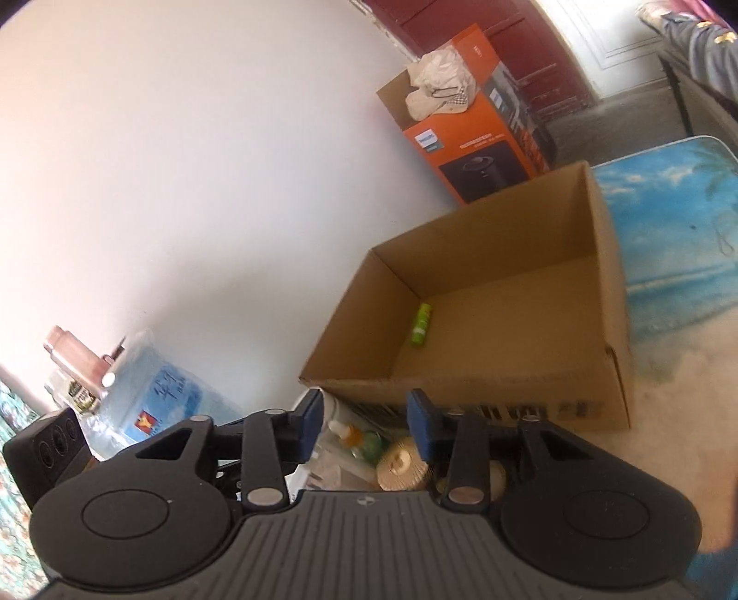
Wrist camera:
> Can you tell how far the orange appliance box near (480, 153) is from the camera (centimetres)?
119.3 cm
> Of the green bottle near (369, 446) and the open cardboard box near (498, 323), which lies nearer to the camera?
the green bottle
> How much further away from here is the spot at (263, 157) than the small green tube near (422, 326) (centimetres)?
53.9 cm
